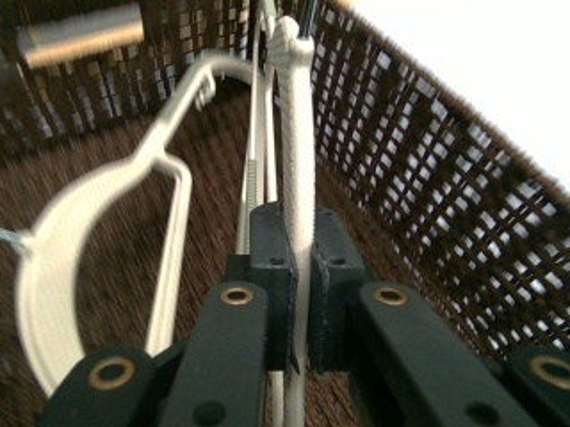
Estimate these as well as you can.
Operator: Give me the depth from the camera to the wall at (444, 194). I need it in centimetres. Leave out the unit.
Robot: 22.1
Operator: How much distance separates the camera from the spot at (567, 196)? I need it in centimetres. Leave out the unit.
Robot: 16.6
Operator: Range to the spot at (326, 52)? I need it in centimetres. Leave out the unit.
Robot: 25.3
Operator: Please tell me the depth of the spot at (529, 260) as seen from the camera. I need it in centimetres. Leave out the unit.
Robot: 19.1
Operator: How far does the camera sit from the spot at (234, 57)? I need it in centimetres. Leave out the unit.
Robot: 31.5
